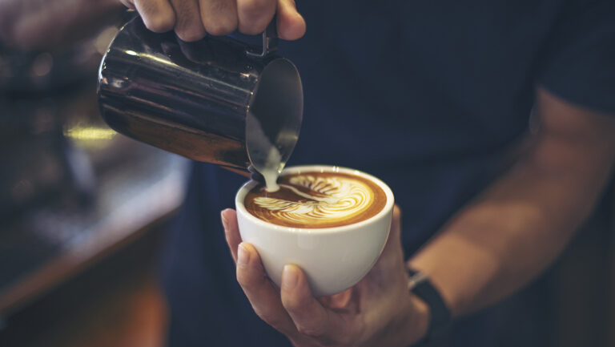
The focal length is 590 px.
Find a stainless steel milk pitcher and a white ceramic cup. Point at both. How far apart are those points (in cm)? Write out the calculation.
Stainless steel milk pitcher: at (202, 96), depth ≈ 34.6 cm
White ceramic cup: at (318, 245), depth ≈ 33.5 cm
Gap in the image plane ≈ 11.0 cm
Depth gap = 34.6 − 33.5 = 1.1 cm
Distance = √(gap in the image plane² + depth gap²) = √(11.0² + 1.1²) = 11.1 cm
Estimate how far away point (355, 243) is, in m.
0.342
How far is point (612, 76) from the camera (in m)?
0.504
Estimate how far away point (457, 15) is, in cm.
49.8
